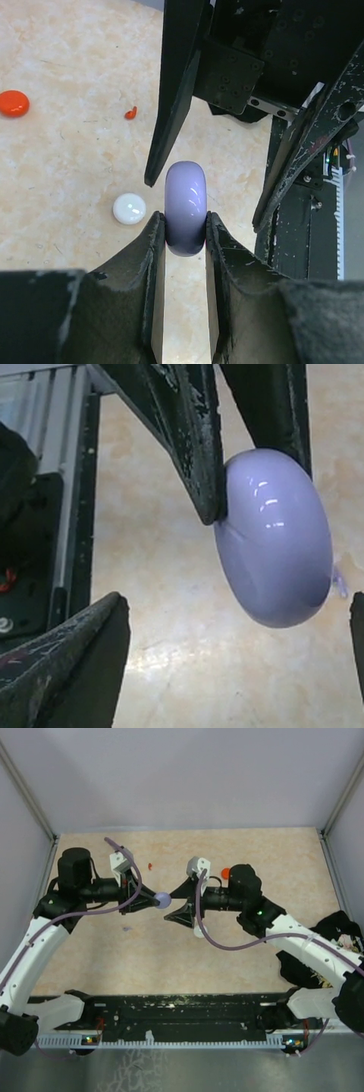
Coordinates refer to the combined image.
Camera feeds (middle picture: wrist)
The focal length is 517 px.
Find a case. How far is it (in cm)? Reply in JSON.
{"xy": [274, 539], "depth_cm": 12.2}
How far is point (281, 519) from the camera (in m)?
0.122
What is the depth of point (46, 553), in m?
0.514
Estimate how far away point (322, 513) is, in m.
0.126
